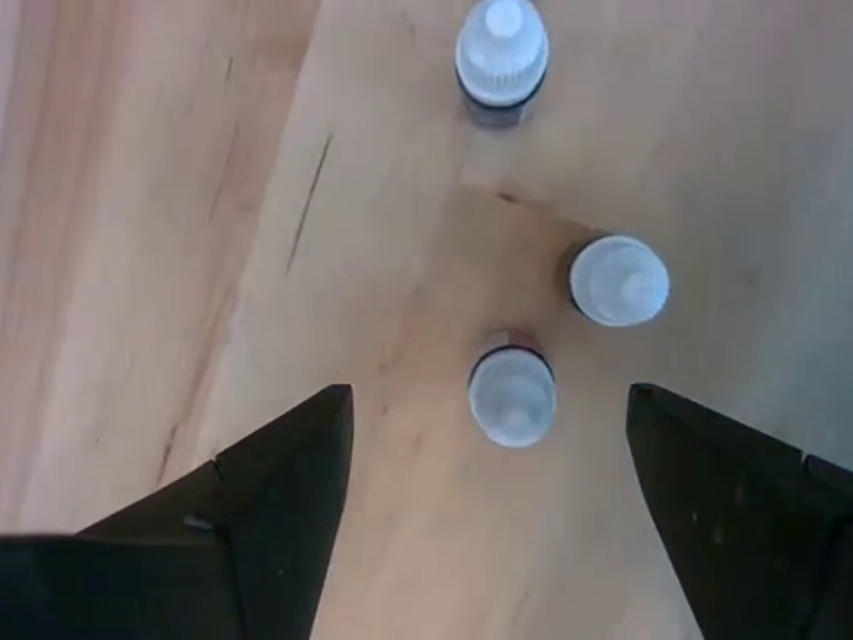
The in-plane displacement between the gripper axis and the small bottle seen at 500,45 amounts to 0.2 cm to the left and 6.5 cm up.
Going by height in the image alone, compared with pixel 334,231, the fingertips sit lower.
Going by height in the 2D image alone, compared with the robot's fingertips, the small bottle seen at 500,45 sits higher.
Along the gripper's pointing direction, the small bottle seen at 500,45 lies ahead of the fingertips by 1.2 cm.
